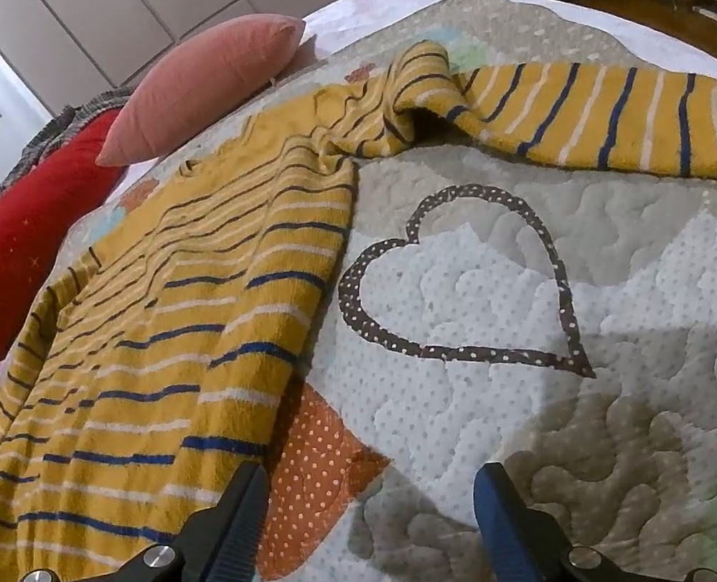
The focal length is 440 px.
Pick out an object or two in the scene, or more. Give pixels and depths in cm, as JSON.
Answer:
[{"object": "sweater", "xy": [206, 306], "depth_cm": 25.9}, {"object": "quilt", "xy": [629, 306], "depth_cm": 14.6}]

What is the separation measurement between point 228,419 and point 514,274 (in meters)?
0.134

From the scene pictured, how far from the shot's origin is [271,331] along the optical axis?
0.195 metres

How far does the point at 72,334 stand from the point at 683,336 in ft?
1.674

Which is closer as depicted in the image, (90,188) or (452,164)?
(452,164)

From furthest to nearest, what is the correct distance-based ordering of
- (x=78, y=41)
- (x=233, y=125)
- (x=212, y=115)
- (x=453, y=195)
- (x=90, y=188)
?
(x=78, y=41) → (x=90, y=188) → (x=212, y=115) → (x=233, y=125) → (x=453, y=195)

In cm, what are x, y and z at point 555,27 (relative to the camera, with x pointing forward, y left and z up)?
(34.0, -18.3, 26.2)

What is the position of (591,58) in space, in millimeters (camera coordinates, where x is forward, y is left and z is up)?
(274, -176, 188)

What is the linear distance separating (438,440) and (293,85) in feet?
1.872

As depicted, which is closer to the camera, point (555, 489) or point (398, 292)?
point (555, 489)

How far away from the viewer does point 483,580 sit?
12.5 cm

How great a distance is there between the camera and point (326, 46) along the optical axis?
29.17 inches

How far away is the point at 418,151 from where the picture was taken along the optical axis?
0.933 feet

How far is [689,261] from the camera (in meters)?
0.142

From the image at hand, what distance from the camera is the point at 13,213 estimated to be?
0.655 meters

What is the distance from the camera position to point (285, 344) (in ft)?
0.639

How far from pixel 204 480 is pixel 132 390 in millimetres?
107

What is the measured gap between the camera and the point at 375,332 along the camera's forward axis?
19.4cm
